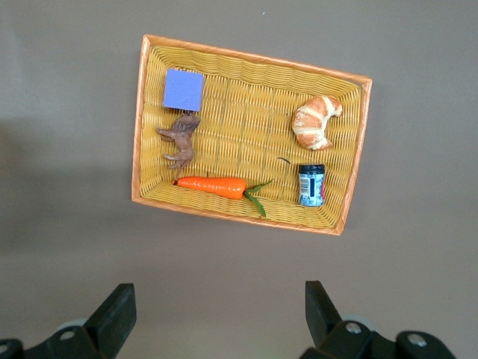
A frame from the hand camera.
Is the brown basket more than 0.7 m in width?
no
